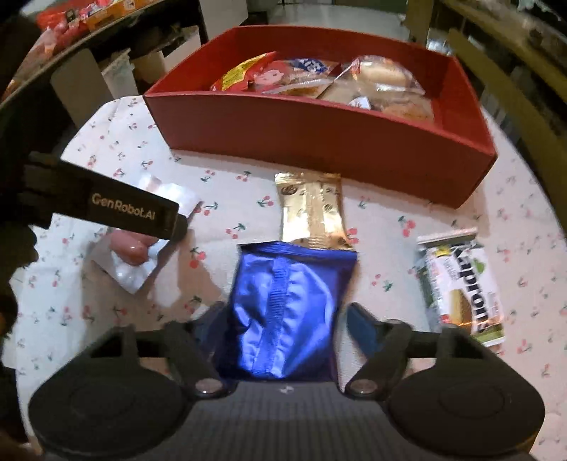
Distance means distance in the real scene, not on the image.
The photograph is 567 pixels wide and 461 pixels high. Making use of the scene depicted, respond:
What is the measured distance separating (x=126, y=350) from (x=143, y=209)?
0.061 m

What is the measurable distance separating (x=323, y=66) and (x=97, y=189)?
0.924ft

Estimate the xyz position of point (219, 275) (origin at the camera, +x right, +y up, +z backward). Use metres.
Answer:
(-0.046, -0.019, -0.178)

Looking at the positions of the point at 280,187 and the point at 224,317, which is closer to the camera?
the point at 224,317

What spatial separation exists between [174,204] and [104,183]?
0.130ft

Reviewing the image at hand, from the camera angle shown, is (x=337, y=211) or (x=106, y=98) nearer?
(x=337, y=211)

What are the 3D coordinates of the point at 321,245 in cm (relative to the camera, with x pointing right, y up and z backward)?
(2.3, 0.1, -17.4)

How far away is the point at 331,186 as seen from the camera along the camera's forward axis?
7.83 inches

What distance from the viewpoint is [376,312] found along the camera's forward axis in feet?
0.528

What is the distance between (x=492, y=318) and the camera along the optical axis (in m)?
0.134

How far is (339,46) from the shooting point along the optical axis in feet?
0.817

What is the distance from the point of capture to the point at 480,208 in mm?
192

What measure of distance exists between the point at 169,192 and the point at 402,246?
19.3 centimetres

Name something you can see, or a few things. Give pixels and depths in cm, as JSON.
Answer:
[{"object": "blue packet", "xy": [284, 312], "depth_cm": 13.7}]

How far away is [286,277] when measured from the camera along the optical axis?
145mm

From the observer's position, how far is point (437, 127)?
0.778 ft

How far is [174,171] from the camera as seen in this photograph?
0.227 metres

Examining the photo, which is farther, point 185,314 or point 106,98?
point 106,98
